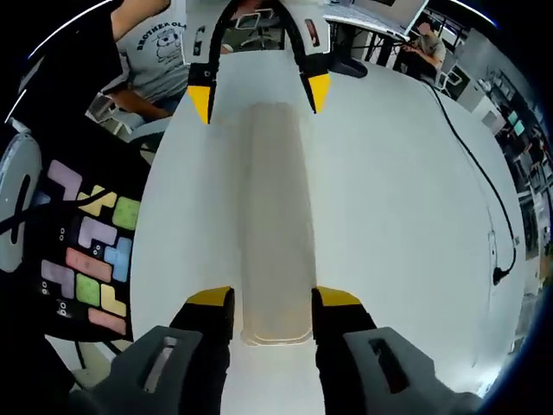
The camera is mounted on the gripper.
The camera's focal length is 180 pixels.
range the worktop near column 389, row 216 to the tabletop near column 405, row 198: 0.038 m
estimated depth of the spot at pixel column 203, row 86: 0.126 m
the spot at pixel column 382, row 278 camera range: 0.145 m
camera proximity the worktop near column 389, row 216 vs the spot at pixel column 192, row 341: The spot at pixel column 192, row 341
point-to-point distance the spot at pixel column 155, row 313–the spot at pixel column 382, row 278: 0.228 m
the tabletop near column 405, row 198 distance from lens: 0.173 m
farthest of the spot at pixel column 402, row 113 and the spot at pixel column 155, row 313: The spot at pixel column 402, row 113
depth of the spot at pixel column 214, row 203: 0.171 m
